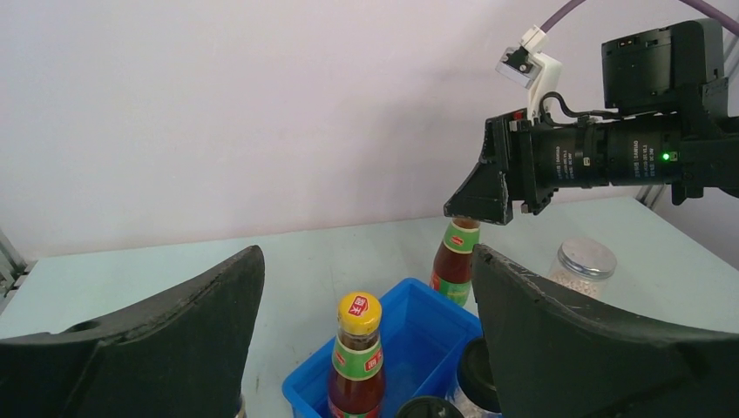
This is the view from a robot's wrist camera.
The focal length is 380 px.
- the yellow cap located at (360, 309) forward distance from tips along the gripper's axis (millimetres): 37
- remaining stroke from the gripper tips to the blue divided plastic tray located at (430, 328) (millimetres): 98
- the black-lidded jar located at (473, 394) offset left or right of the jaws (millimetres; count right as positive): +90
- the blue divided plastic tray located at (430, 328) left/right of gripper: right
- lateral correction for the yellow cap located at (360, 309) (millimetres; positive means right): -6
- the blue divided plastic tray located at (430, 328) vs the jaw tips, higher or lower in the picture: lower
